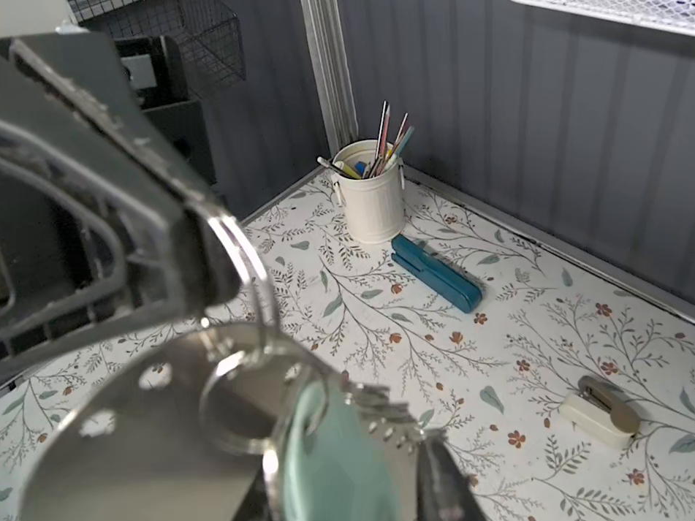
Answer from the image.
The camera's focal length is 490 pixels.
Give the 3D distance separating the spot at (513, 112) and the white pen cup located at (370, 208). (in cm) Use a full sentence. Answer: The spot at (513, 112) and the white pen cup located at (370, 208) sit about 23.4 cm from each other.
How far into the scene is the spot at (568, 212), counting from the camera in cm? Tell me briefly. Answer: The depth of the spot at (568, 212) is 67.8 cm.
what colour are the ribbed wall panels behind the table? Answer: dark grey
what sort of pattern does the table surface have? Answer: it has a botanical print of leafy branches and small reddish-brown flowers on white.
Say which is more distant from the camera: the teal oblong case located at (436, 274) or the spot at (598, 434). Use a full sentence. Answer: Comparing how far the teal oblong case located at (436, 274) and the spot at (598, 434) are from the camera, the farther is the teal oblong case located at (436, 274).
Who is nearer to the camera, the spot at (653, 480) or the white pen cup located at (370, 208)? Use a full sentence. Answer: Between the spot at (653, 480) and the white pen cup located at (370, 208), the one closer to the camera is the spot at (653, 480).
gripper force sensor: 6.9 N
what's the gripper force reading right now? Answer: 6.9 N
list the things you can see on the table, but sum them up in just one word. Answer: stationery
